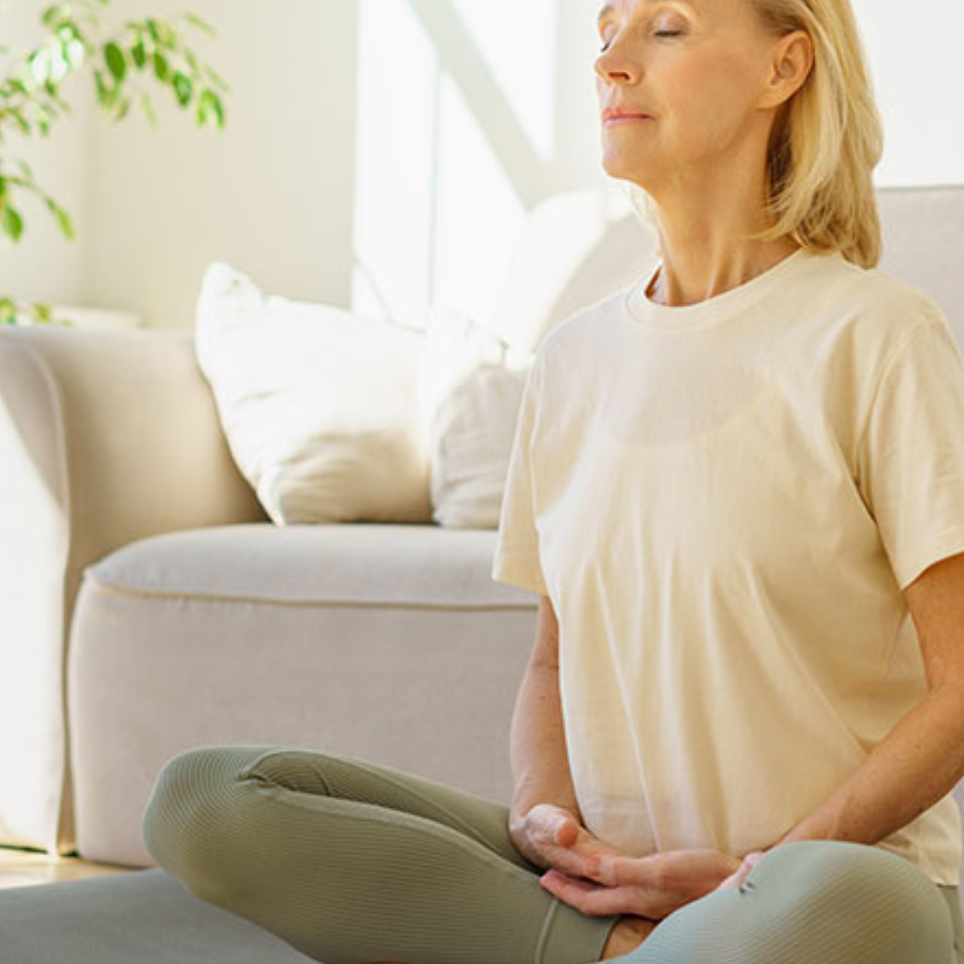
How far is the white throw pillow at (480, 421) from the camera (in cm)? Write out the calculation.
Endpoints: (481, 323), (443, 527)
True span ≈ 28.1 cm
Span in the image = √((481 − 443)² + (527 − 323)²) = 208 px
Focal length ≈ 2140 px
Distance from the camera = focal length × true span / span in the image = 2140 × 28.1 / 208 = 289.1 cm
